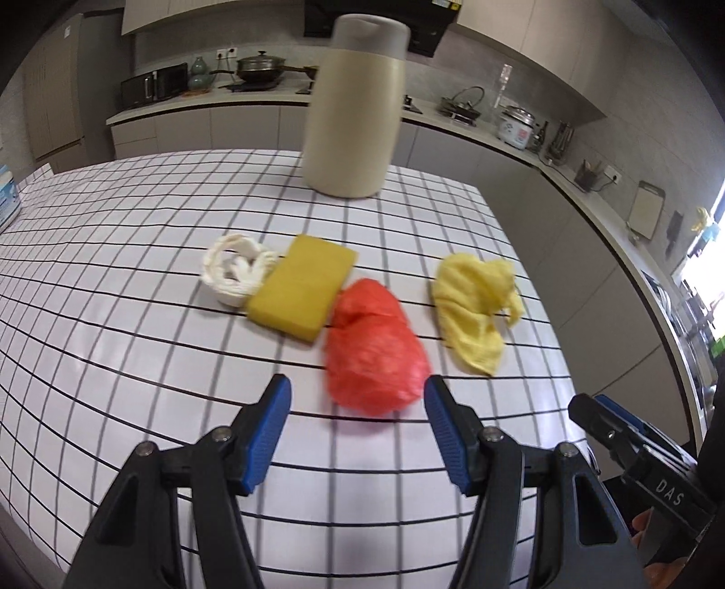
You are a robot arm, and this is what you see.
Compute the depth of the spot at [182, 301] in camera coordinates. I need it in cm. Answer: around 21.9 centimetres
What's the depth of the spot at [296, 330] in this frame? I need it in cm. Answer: around 20.9 centimetres
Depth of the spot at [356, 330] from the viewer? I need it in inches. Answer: around 7.2 inches
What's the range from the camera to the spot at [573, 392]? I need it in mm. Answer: around 226 millimetres
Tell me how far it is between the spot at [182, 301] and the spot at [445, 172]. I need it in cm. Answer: around 168.1 centimetres
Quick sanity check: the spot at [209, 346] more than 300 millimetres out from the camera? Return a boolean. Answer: false
